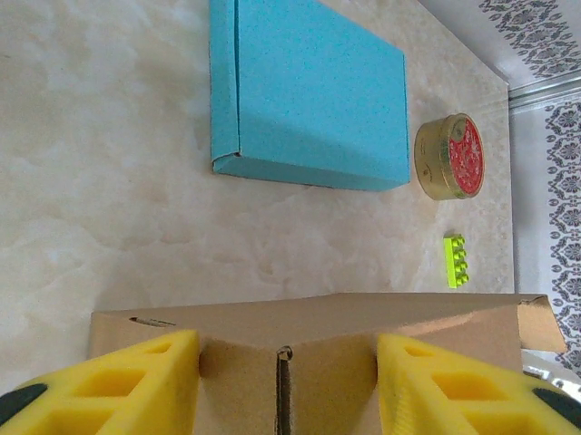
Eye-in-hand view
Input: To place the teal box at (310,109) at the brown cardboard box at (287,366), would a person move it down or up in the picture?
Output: Down
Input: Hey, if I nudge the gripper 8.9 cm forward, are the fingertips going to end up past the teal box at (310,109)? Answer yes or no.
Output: No
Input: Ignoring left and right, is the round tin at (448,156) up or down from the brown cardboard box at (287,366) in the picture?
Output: Up
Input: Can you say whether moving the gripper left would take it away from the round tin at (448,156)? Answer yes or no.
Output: Yes
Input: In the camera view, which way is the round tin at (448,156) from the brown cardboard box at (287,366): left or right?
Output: Right
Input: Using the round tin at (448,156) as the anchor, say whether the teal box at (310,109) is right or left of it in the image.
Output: Left
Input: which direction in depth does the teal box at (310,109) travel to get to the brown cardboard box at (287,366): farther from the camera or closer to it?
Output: Closer
